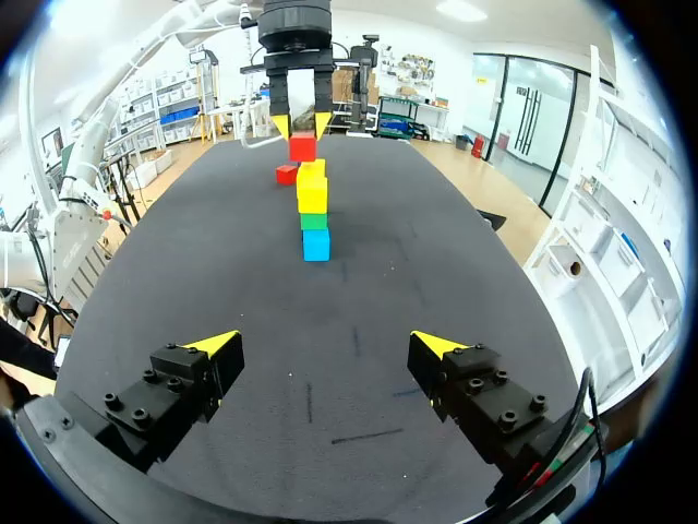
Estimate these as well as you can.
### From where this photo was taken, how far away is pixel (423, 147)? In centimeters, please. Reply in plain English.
Pixel (423, 147) is at a depth of 337.5 cm.

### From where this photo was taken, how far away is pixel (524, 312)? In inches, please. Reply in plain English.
Along the camera's viewing axis, pixel (524, 312) is 8.7 in out.

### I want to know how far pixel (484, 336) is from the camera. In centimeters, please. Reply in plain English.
The range from the camera to pixel (484, 336) is 20.1 cm.

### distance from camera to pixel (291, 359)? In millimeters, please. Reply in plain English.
The range from the camera to pixel (291, 359) is 185 mm.

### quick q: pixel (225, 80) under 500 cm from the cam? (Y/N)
Y

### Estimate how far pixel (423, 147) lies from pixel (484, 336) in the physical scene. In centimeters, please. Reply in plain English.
A straight line from pixel (484, 336) to pixel (423, 147) would be 391.6 cm long.

